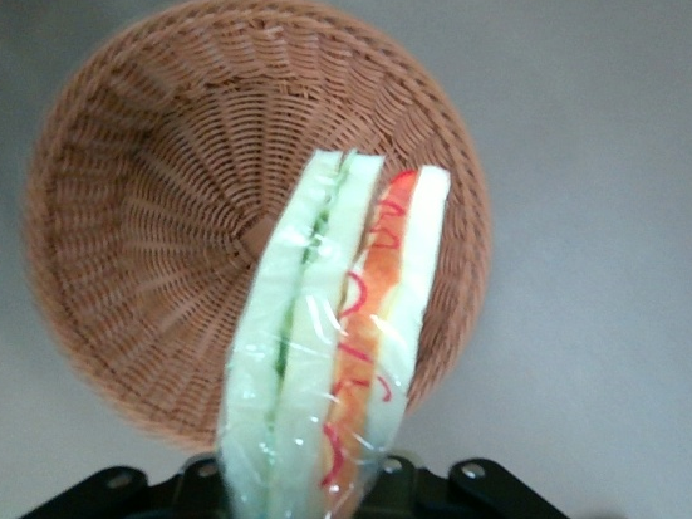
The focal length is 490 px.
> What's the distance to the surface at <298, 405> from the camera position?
Approximately 4.4 in.
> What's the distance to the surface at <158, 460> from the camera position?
Approximately 15.5 in.
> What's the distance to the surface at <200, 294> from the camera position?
Approximately 14.0 in.
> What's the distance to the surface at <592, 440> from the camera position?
Approximately 14.1 in.
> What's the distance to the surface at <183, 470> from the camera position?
Approximately 4.6 in.
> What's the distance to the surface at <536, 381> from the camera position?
Approximately 14.0 in.
